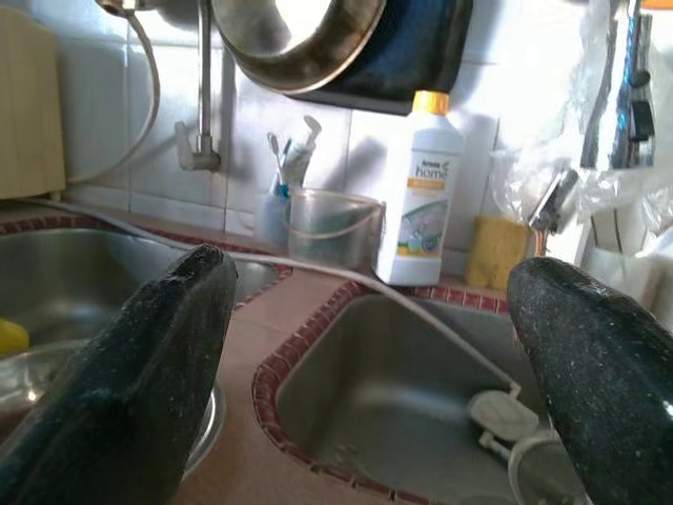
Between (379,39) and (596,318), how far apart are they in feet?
1.671

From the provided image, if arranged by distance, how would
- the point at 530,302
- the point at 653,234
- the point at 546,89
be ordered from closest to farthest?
1. the point at 530,302
2. the point at 653,234
3. the point at 546,89

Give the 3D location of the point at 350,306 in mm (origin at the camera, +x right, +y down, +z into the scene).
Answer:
(14, 67, 485)

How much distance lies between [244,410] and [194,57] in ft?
1.872

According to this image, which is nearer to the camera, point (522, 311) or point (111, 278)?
point (522, 311)

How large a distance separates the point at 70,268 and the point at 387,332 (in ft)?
1.615

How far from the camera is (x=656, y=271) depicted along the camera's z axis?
48.0 centimetres

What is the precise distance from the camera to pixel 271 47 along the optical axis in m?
0.524

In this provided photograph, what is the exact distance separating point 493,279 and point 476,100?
0.759 ft

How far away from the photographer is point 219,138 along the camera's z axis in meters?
0.656

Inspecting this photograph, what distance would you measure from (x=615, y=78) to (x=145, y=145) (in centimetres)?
65.4

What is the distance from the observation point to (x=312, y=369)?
0.380m

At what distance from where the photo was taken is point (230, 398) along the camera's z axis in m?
0.272

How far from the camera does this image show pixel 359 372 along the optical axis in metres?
0.523

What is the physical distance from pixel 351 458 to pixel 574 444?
41.3cm

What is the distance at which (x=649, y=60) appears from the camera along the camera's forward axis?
1.037 ft

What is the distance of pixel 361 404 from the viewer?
1.694 feet

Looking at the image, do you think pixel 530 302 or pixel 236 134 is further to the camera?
pixel 236 134

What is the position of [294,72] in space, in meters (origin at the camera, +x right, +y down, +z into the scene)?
(-0.056, -0.228, 0.543)

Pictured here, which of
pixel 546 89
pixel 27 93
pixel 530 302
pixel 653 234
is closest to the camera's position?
pixel 530 302

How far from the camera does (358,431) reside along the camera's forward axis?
0.483 m

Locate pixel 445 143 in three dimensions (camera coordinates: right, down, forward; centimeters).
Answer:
(12.1, -11.9, 47.9)

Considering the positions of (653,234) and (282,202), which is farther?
(282,202)
